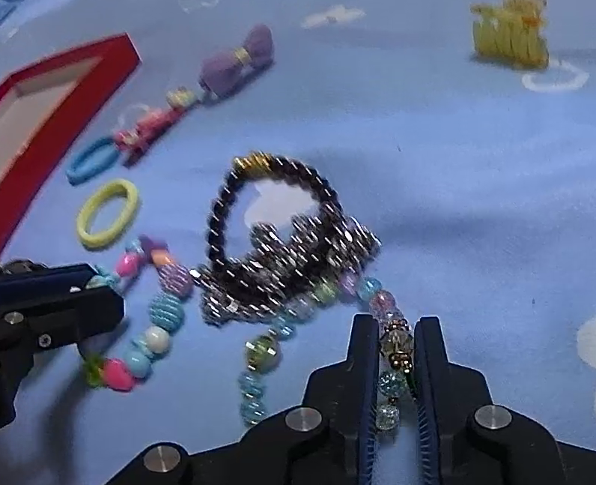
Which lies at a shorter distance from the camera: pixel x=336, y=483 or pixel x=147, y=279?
Pixel x=336, y=483.
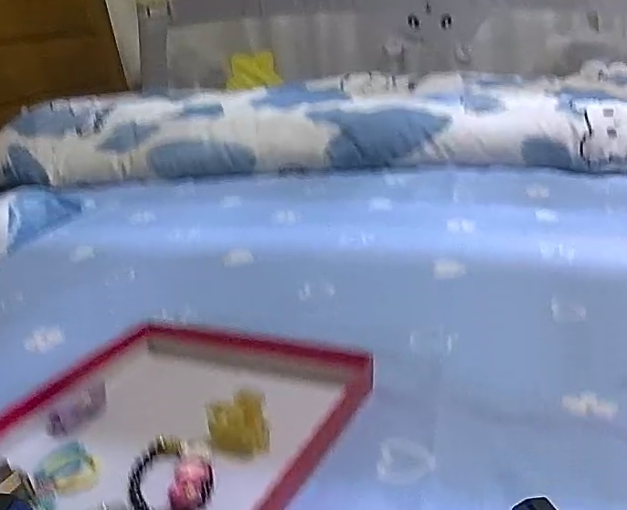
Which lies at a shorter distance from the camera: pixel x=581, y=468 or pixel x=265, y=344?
Pixel x=581, y=468.
